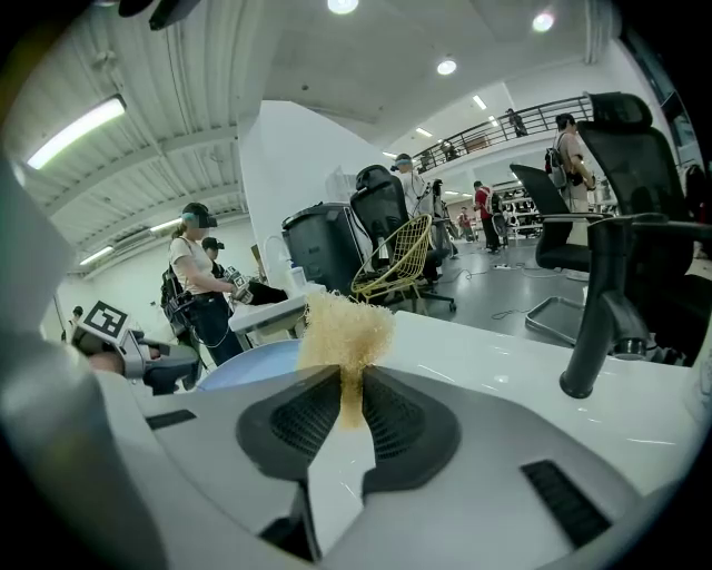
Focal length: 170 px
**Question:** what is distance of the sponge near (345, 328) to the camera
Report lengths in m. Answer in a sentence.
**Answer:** The z-distance from the camera to the sponge near (345, 328) is 0.11 meters.

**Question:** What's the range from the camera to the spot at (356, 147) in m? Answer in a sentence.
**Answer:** From the viewpoint of this photo, the spot at (356, 147) is 2.61 meters away.

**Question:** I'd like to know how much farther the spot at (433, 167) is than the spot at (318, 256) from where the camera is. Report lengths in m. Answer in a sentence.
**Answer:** The additional distance from the camera to the spot at (433, 167), beyond the spot at (318, 256), is 3.04 meters.

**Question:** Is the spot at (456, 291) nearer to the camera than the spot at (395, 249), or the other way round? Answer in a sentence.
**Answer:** The spot at (395, 249) and the spot at (456, 291) differ in depth, and the closer of them is the spot at (395, 249).

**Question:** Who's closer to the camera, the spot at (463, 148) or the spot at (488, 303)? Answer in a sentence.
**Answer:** Looking at the spot at (463, 148) and the spot at (488, 303), what sits nearer the lens is the spot at (488, 303).

